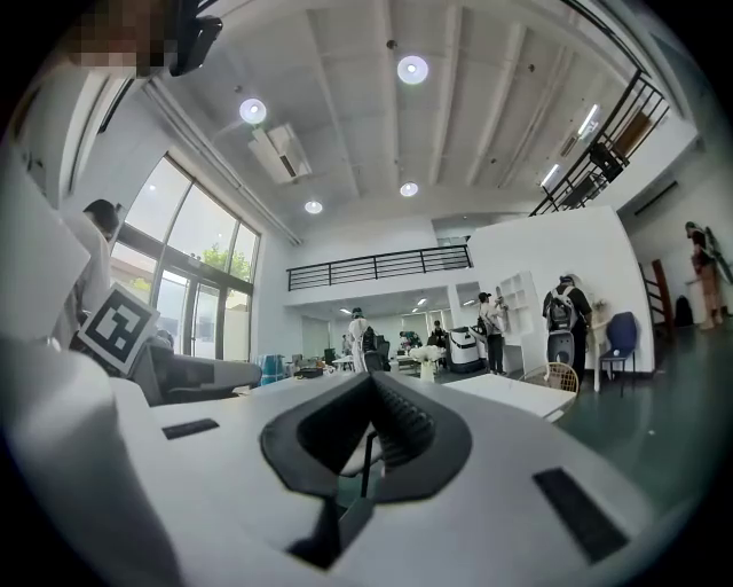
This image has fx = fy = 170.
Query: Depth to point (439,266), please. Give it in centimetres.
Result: 490.0
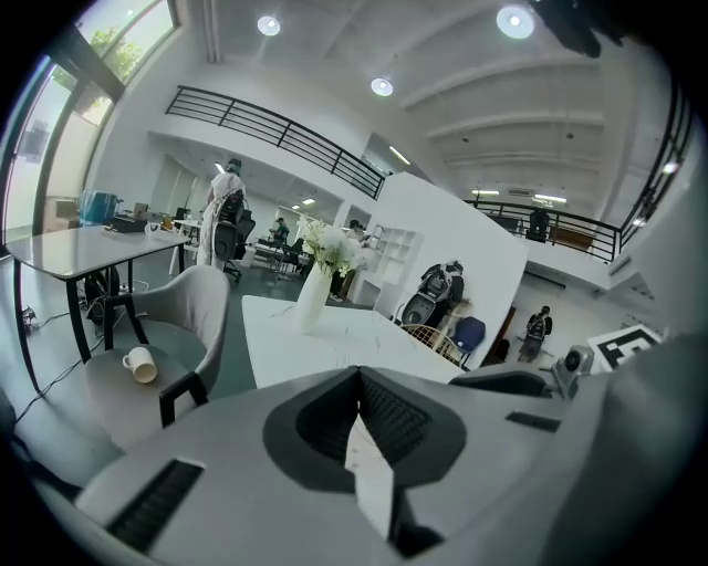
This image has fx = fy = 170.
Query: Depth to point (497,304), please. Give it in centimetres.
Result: 188.9
